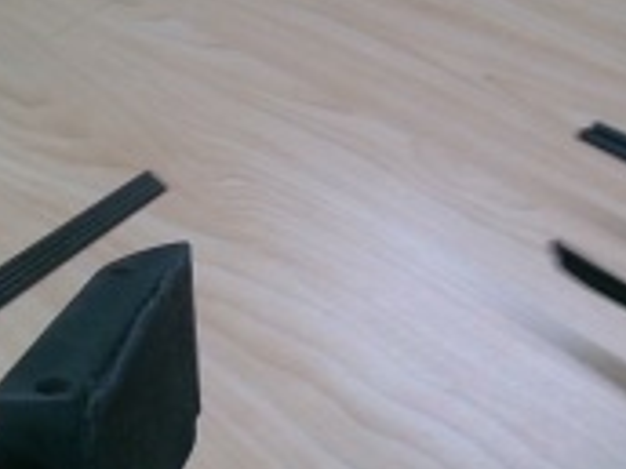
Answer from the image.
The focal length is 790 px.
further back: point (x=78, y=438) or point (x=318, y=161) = point (x=318, y=161)
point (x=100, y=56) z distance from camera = 51.0 cm
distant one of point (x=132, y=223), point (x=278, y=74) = point (x=278, y=74)
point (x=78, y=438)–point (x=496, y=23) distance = 42.4 cm
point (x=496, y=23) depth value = 44.8 cm
